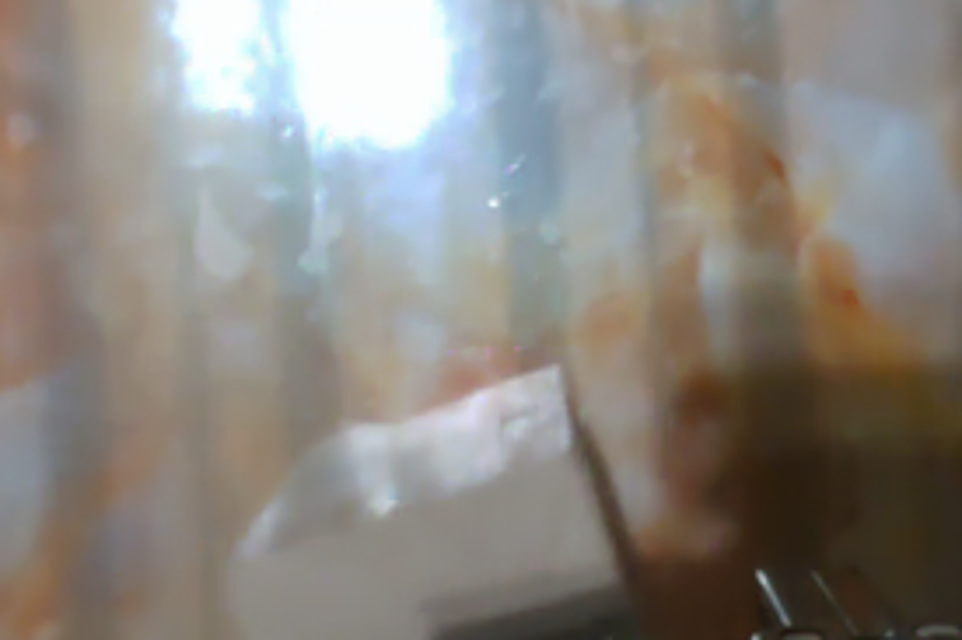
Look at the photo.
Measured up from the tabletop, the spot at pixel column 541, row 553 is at 6 centimetres.
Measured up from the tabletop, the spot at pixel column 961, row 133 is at 0 centimetres.
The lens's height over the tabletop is 31 centimetres.
